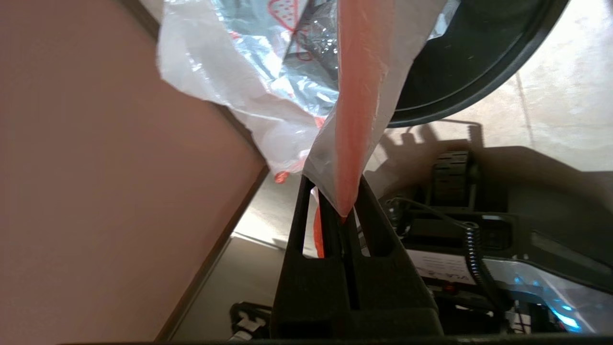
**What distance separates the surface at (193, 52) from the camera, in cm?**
roughly 45.4cm

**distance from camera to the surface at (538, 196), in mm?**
roughly 570mm

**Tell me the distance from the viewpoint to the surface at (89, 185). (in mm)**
roughly 552mm

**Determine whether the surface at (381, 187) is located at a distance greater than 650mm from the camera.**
yes

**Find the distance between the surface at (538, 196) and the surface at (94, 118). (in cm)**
roughly 83.9cm

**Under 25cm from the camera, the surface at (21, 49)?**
no

